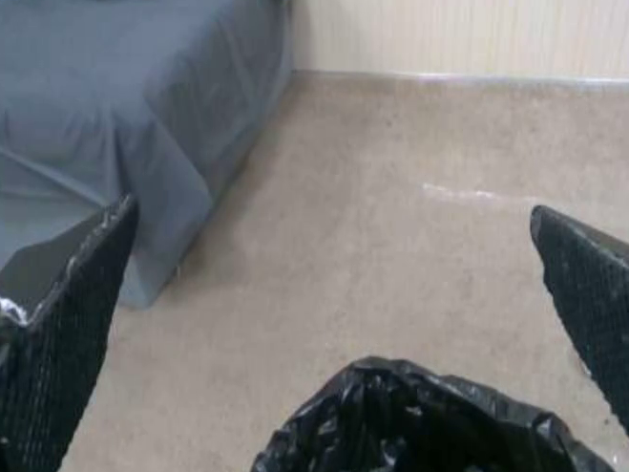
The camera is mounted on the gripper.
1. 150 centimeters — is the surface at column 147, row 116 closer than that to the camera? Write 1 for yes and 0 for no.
1
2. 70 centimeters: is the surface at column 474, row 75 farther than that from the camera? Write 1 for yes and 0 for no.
1
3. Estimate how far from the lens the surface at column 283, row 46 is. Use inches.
It's about 45.0 inches away.
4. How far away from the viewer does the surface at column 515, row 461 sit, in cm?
The surface at column 515, row 461 sits about 31.1 centimeters away.
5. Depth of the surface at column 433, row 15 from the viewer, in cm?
Depth: 117.8 centimeters.
